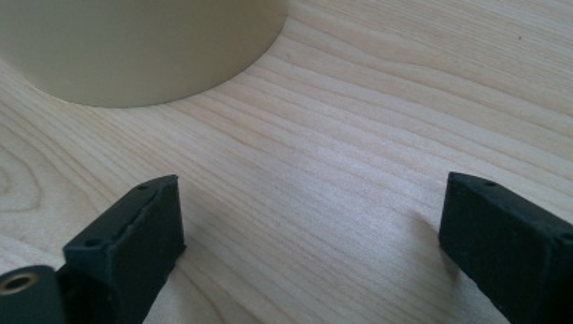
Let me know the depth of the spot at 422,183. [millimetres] 110 mm
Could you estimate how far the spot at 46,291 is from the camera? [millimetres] 49 mm
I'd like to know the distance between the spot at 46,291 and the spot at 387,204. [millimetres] 92 mm
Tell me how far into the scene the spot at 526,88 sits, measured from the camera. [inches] 5.2 in
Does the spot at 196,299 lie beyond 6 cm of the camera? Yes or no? yes
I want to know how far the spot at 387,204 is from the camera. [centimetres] 10.7 cm
